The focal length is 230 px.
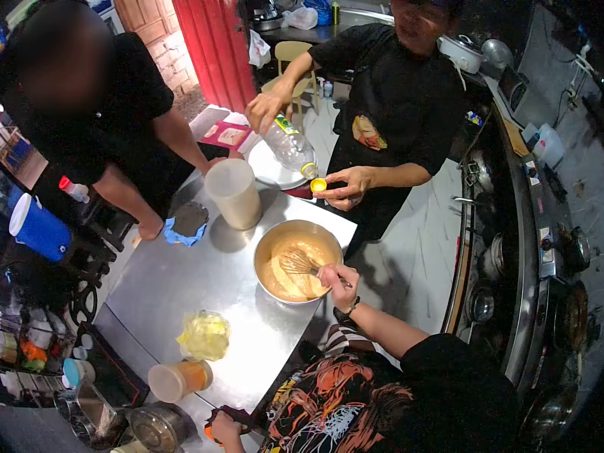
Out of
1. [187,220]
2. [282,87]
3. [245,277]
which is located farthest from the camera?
[187,220]

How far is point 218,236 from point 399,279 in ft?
3.747

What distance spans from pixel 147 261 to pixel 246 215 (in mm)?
394

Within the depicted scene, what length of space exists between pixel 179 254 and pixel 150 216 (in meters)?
0.167

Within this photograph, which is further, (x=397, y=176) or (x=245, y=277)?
(x=245, y=277)

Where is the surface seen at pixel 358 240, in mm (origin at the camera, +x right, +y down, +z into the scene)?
(321, 78, 1279)

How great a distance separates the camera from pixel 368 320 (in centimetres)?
42.0

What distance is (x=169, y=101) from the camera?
496mm

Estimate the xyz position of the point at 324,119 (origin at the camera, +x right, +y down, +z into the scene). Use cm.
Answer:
(23.4, -104.3, 210.2)

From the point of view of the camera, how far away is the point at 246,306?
0.604 metres

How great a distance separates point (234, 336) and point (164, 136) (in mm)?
609

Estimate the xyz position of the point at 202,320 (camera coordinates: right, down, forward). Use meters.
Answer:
(-0.268, 0.261, 0.555)

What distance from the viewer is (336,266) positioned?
0.434m

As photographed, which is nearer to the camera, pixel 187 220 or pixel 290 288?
pixel 290 288

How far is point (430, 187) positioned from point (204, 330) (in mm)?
1811

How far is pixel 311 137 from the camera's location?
80.03 inches

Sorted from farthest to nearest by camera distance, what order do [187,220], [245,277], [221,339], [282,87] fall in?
[187,220] > [245,277] > [221,339] > [282,87]

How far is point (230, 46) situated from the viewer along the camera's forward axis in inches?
54.06

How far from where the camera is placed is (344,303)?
427 millimetres

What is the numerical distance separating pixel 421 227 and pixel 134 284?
1.693 meters

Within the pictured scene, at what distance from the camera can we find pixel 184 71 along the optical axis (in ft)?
8.242

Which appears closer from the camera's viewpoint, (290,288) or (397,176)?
(397,176)

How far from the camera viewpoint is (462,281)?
1.258 metres
